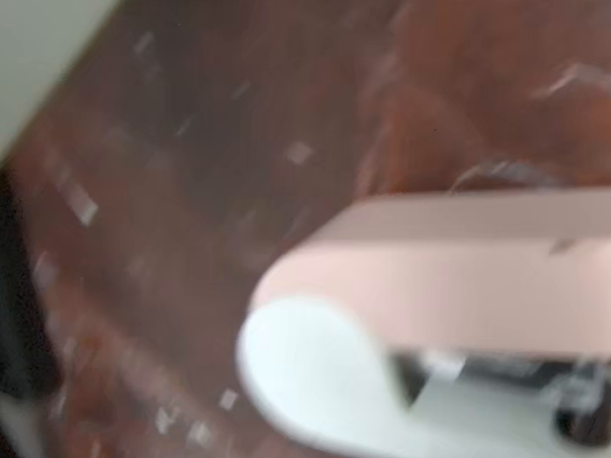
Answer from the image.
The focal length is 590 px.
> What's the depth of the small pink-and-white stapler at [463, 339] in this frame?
~8.0 centimeters.
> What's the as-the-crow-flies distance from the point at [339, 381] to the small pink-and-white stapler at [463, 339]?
~2.2 centimeters.
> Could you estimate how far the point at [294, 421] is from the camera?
~9.9 centimeters.
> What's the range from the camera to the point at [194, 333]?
~14.7 centimeters.
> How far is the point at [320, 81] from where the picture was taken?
~10.5 centimeters.
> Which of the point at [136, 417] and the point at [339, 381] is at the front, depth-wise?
The point at [339, 381].
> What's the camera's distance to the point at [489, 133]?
~9.2 centimeters.
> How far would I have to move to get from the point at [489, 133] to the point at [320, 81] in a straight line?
~3.0 centimeters.
